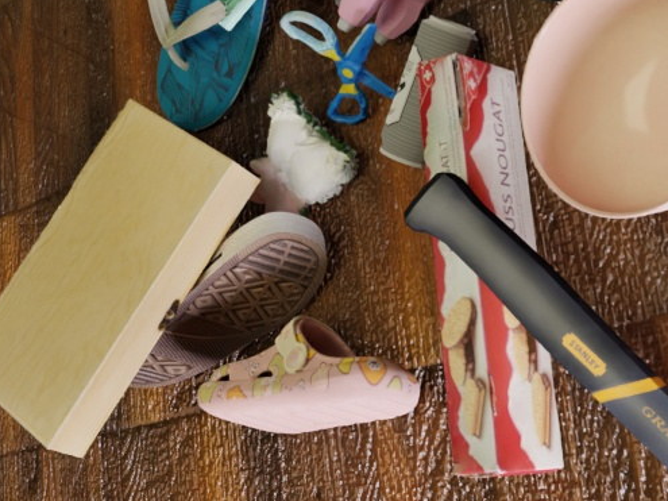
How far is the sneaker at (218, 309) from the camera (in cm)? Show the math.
Edges: (293, 213), (165, 386)
True size across the view ≈ 17.9 cm
Size in the image = √((293 - 165)² + (386 - 213)²) = 215 px
Focal length ≈ 1240 px
Distance from the camera = focal length · true size / size in the image = 1240 · 17.9 / 215 = 103.2 cm
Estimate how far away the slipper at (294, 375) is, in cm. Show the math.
Edges: (200, 408), (413, 373)
True size across the view ≈ 16.1 cm
Size in the image = √((413 - 200)² + (408 - 373)²) = 216 px
Distance from the camera = focal length · true size / size in the image = 1240 · 16.1 / 216 = 92.4 cm
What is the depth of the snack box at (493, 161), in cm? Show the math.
Edges: (469, 56), (509, 476)
True size across the view ≈ 28.0 cm
Size in the image = √((509 - 469)² + (476 - 56)²) = 422 px
Distance from the camera = focal length · true size / size in the image = 1240 · 28.0 / 422 = 82.3 cm
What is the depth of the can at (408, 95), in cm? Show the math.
Edges: (453, 21), (398, 163)
True size across the view ≈ 11.1 cm
Size in the image = √((453 - 398)² + (163 - 21)²) = 152 px
Distance from the camera = focal length · true size / size in the image = 1240 · 11.1 / 152 = 90.6 cm
